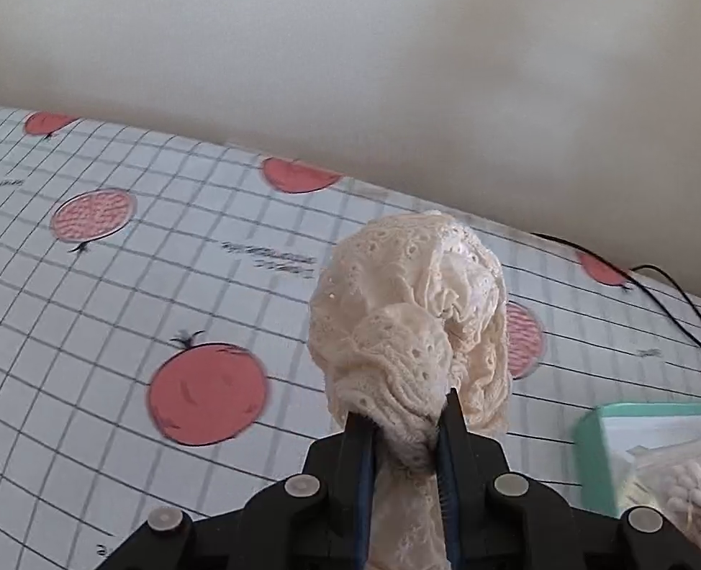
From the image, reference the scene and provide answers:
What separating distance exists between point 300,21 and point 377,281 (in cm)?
32.5

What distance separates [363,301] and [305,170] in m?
0.267

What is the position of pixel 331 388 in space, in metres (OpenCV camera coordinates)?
(-0.005, 0.026, 0.110)

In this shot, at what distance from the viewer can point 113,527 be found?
0.571ft

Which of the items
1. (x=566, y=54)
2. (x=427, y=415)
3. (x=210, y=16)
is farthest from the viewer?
(x=210, y=16)

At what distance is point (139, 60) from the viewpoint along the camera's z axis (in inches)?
15.48

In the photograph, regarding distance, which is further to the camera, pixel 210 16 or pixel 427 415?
pixel 210 16

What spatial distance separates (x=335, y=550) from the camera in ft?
0.216

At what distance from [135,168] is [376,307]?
0.308m

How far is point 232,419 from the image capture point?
0.226 metres

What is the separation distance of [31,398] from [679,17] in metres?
0.552

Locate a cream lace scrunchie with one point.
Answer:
[412,327]

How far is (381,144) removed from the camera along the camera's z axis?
41.9 cm

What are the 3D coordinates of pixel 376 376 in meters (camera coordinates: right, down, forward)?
(0.006, 0.022, 0.104)

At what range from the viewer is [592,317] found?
323 mm

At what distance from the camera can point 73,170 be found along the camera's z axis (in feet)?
1.075

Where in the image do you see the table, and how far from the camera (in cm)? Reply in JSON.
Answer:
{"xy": [42, 299], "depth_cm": 24.6}

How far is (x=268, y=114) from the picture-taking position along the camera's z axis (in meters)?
0.418

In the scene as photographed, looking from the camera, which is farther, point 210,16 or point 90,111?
point 90,111
